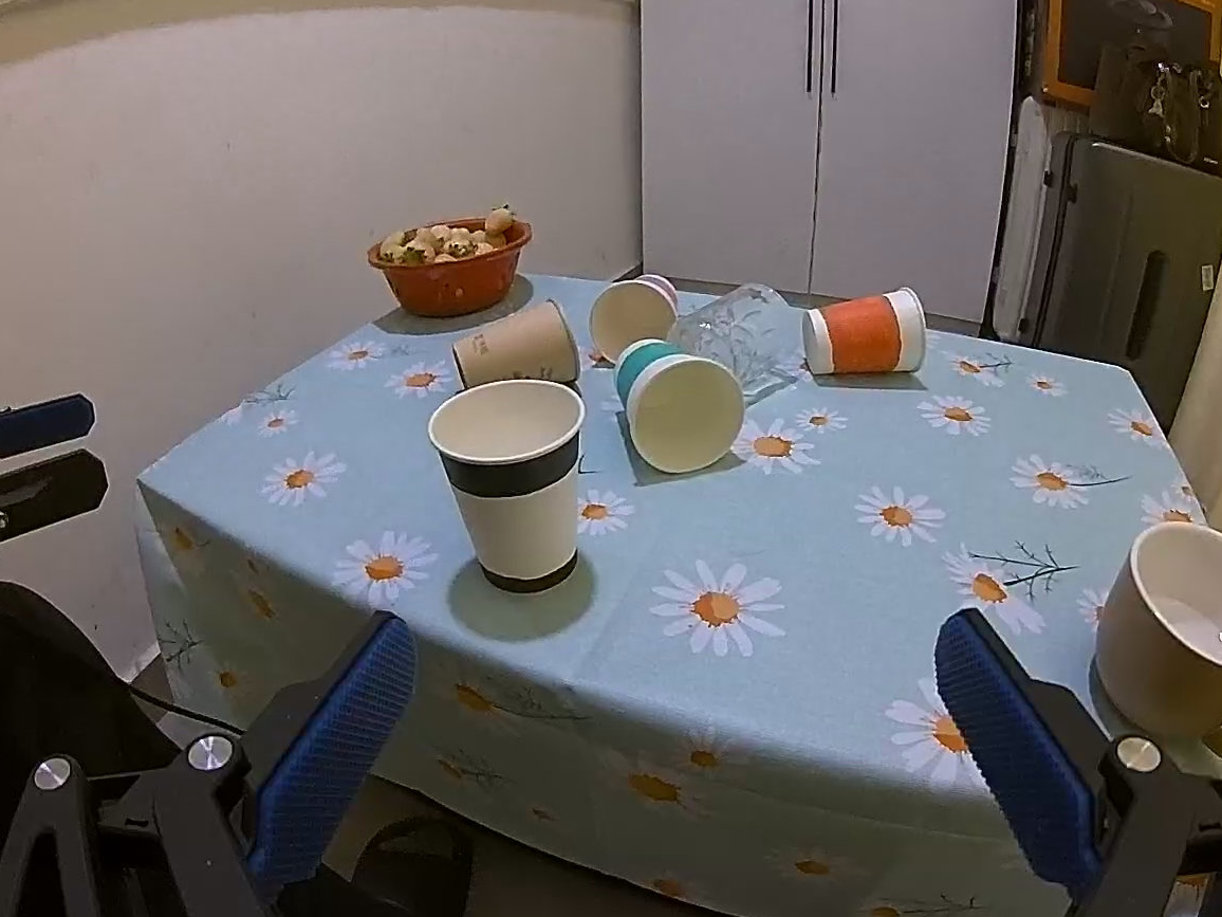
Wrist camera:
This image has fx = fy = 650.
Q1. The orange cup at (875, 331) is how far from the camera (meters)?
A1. 0.500

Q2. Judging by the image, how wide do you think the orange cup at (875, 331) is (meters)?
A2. 0.063

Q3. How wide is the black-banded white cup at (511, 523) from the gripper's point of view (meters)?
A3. 0.059

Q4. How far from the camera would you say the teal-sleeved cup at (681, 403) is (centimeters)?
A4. 39.8

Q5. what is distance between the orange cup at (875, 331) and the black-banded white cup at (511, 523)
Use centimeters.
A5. 33.9

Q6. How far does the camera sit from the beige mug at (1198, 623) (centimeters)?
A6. 25.2

